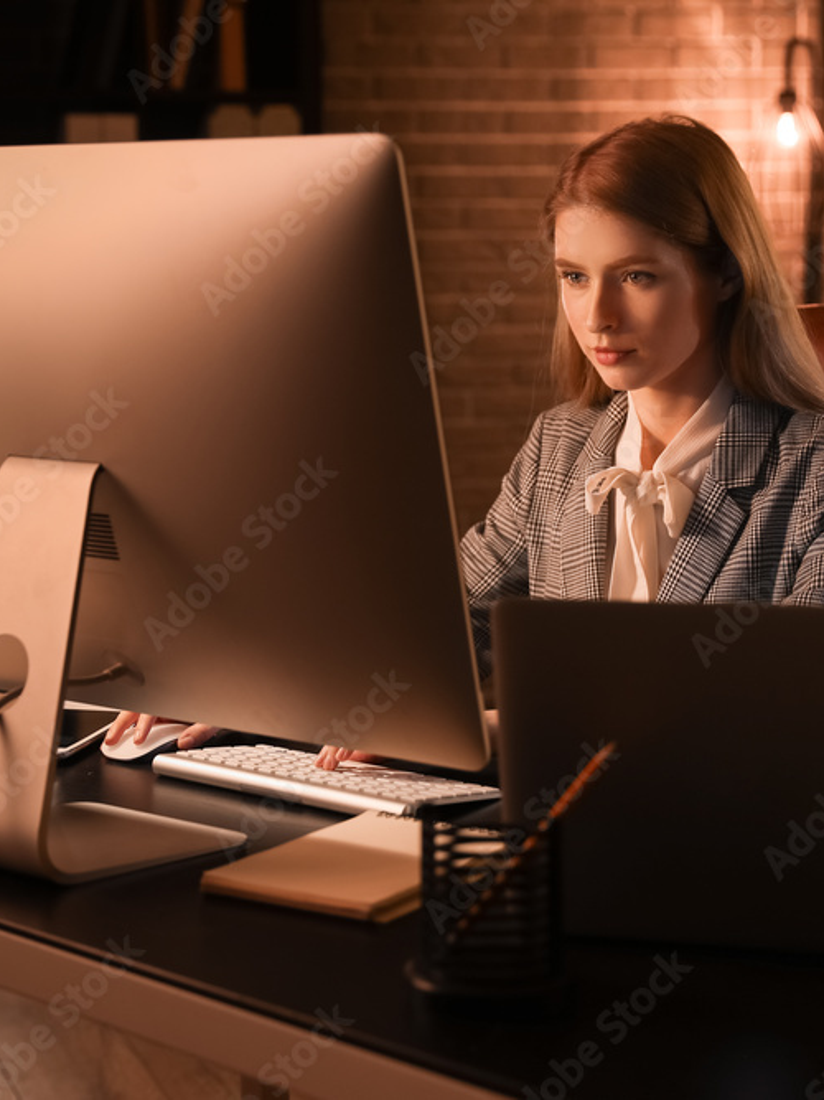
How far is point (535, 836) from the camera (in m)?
0.83
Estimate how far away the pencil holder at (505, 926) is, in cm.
83.5
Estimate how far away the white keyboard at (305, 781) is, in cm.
124.4
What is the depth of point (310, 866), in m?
1.03
